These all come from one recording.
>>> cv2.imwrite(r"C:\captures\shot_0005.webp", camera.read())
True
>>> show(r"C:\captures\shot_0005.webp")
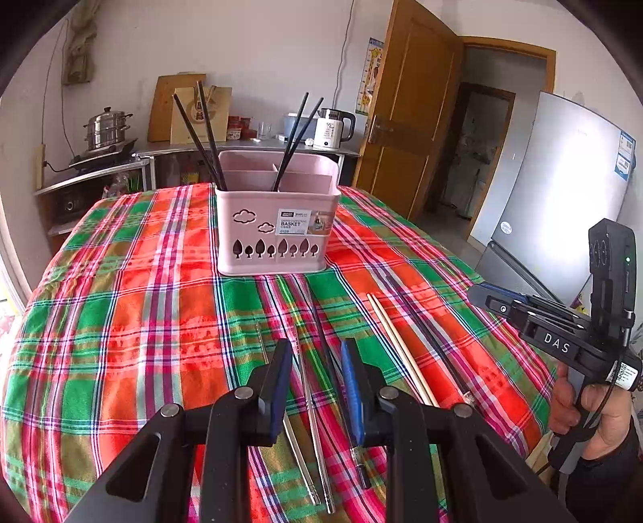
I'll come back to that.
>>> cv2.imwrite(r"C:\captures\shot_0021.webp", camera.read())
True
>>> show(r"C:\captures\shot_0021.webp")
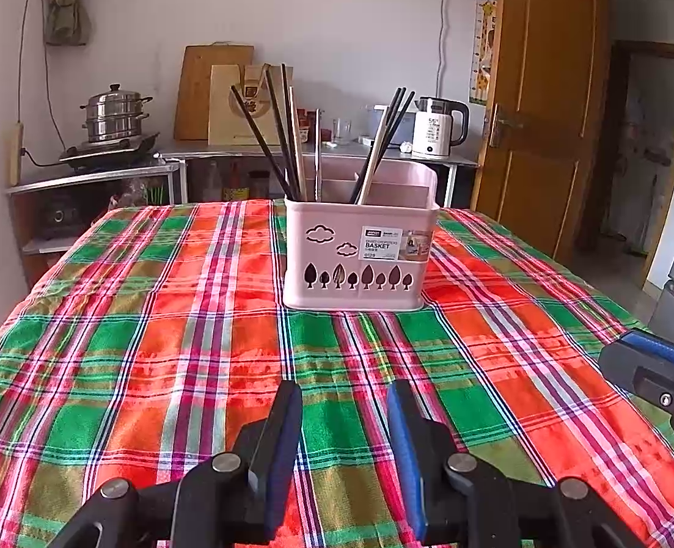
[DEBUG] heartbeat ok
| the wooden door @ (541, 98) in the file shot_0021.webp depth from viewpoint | 133.7 centimetres |
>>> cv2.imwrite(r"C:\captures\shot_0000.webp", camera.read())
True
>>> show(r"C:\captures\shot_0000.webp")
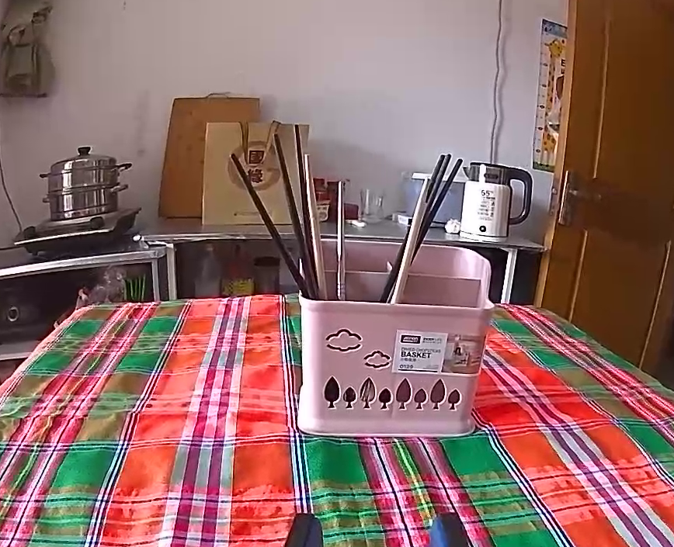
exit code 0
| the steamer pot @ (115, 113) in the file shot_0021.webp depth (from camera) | 113.2 centimetres |
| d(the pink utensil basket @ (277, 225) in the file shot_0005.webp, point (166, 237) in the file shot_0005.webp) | 20.1 centimetres |
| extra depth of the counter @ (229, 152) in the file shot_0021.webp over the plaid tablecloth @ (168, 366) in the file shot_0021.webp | 89.4 centimetres |
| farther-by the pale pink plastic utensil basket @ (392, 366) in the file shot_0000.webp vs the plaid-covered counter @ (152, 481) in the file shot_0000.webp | 6.8 centimetres |
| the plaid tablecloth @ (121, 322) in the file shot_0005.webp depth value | 19.9 centimetres |
